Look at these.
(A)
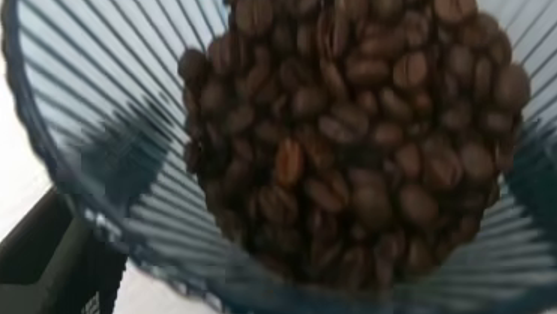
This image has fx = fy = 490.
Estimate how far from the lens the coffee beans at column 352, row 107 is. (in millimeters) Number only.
99
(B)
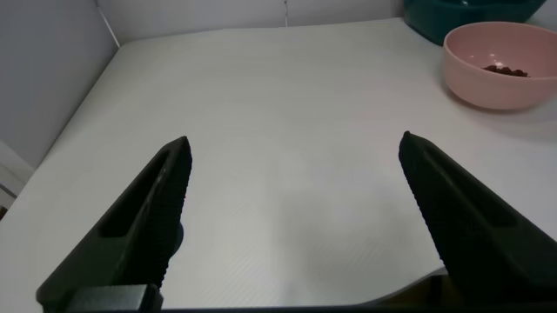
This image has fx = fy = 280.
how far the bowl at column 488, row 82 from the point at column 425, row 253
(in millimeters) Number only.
221
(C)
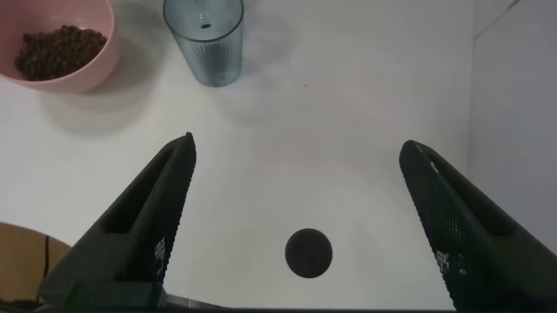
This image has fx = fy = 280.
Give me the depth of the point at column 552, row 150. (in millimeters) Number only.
289
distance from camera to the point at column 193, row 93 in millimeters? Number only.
391
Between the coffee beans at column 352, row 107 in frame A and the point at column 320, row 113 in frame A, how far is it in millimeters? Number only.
7
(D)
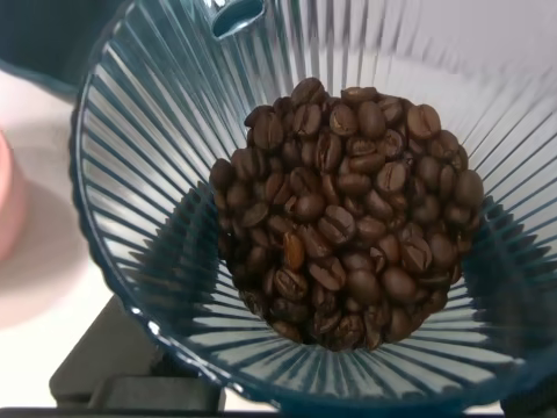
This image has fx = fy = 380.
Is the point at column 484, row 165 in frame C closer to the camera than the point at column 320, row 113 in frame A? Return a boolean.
False
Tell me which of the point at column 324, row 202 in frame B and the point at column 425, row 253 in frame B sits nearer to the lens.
point at column 425, row 253 in frame B
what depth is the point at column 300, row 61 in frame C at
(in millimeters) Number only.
417
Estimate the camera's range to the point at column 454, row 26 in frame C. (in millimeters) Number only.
456
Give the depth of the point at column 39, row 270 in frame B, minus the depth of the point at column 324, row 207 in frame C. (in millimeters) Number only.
-93
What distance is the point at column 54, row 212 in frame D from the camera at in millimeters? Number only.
321
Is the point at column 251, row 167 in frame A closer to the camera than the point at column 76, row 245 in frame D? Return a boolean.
True
